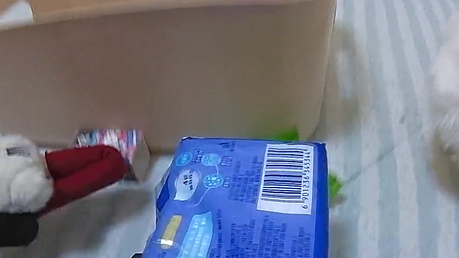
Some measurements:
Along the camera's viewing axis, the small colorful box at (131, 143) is 0.25 m out.
